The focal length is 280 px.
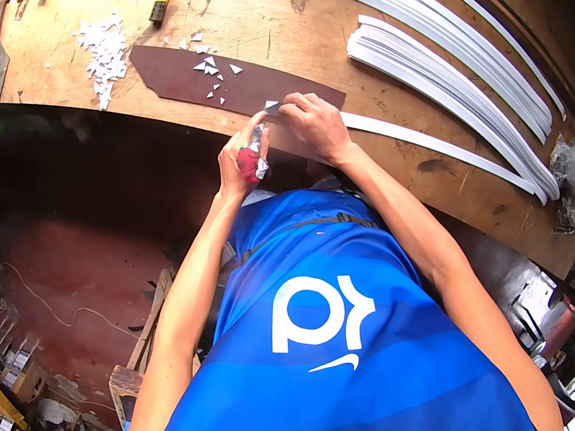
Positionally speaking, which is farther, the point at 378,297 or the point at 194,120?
the point at 194,120

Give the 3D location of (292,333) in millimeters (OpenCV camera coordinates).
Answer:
(6, 108, 242)

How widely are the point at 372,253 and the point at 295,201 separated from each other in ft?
0.620

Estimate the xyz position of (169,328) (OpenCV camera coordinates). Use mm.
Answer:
(-151, 147, 321)

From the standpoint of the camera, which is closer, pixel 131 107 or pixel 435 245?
pixel 435 245

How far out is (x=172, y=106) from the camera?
1.546ft

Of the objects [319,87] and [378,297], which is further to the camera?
[319,87]

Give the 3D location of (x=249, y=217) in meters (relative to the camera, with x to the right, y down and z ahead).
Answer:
(-0.069, 0.003, 0.518)

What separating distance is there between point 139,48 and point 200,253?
410mm

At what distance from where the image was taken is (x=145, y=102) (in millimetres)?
460

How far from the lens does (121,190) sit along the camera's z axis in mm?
1270

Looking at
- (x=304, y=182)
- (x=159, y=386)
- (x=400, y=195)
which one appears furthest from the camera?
(x=304, y=182)

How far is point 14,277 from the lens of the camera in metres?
1.268

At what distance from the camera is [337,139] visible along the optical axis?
1.399ft

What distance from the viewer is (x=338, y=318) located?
0.257 m

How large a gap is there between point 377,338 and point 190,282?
25.4 centimetres

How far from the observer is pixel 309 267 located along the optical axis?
11.81 inches

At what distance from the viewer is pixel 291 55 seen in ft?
1.487

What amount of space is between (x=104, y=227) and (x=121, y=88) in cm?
114.4

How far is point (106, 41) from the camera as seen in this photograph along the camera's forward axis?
15.36 inches

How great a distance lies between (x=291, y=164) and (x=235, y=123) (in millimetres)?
739

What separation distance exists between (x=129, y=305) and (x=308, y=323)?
1.669 m

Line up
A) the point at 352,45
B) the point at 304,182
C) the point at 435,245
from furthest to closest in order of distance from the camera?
the point at 304,182 > the point at 352,45 > the point at 435,245
